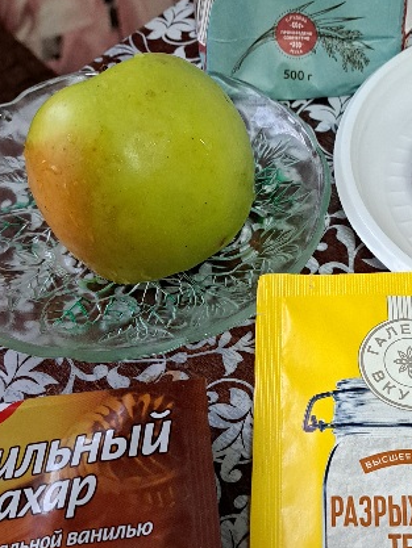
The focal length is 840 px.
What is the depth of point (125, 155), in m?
0.220
